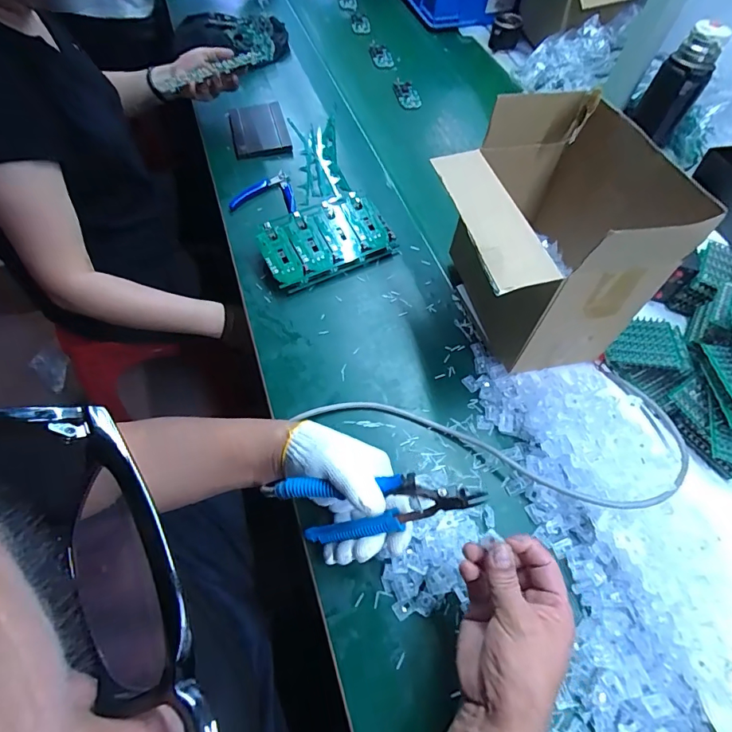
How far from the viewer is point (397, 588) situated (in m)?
0.449

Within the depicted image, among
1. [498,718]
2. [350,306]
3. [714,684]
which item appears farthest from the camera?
[350,306]

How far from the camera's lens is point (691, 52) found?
71.2 cm

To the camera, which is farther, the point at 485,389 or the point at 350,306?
the point at 350,306

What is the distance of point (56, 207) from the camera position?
547mm

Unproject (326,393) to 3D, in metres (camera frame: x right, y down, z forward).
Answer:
(-0.050, 0.034, 0.554)

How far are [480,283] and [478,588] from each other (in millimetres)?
386

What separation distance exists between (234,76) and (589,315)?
703 millimetres

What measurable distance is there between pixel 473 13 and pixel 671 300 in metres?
0.898

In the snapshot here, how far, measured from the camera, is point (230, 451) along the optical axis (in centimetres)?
45.3

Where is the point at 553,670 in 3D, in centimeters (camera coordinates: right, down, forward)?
(13.6, 22.1, 33.8)

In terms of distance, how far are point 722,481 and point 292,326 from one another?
53.3 centimetres

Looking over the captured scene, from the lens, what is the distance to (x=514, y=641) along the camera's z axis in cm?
34.2

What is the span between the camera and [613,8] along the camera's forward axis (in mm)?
906

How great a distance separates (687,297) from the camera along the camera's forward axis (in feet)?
2.090

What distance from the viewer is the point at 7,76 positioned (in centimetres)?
52.7

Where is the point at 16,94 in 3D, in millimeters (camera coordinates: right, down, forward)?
(-440, -341, 544)

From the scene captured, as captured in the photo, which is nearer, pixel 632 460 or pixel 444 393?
pixel 632 460

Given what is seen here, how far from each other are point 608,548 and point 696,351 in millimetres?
285

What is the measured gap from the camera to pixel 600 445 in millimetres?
494

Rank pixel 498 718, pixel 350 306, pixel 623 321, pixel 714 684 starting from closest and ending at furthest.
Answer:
pixel 498 718 → pixel 714 684 → pixel 623 321 → pixel 350 306

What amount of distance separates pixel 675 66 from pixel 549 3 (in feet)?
1.390

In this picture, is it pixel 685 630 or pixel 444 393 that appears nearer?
pixel 685 630
